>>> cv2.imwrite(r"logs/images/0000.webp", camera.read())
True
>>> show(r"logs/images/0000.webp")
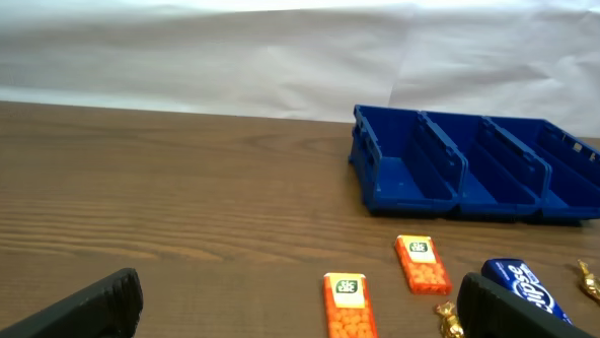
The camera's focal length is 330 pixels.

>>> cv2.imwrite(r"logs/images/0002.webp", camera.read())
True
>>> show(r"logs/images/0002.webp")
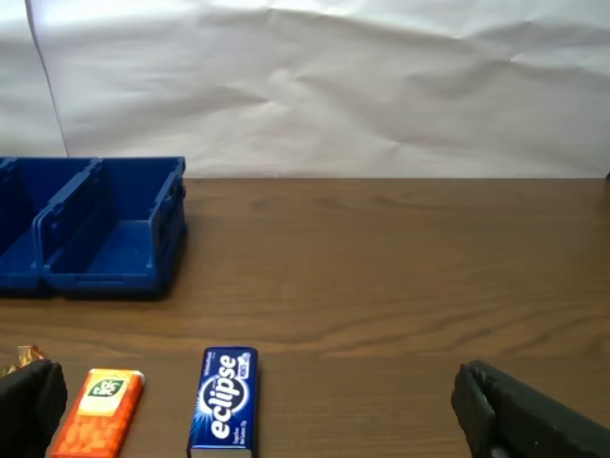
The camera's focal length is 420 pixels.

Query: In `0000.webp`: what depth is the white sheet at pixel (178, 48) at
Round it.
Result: Maybe 55 cm.
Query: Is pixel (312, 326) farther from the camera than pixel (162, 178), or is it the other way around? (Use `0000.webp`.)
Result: That would be pixel (162, 178).
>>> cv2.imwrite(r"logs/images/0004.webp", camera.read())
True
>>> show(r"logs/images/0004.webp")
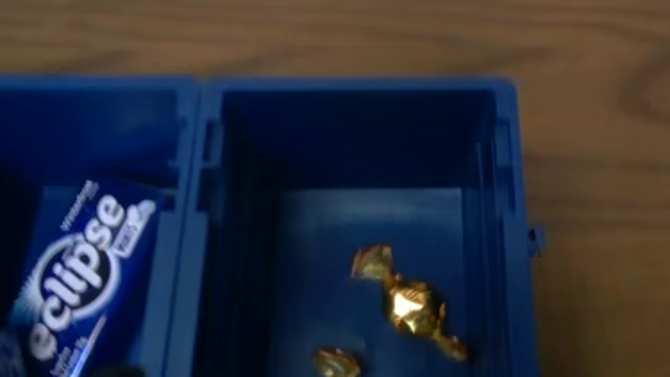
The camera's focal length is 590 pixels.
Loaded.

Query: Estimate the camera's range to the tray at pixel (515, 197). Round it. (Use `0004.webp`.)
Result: The tray at pixel (515, 197) sits about 17 cm away.
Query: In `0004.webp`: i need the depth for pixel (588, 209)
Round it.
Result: It's 25 cm away.
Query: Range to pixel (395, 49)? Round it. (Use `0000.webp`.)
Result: I'd estimate 56 cm.
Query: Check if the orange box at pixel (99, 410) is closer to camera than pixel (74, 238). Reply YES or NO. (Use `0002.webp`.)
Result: YES
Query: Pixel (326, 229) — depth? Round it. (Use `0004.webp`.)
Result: About 25 cm.
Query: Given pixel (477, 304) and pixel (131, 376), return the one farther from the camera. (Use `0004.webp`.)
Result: pixel (477, 304)
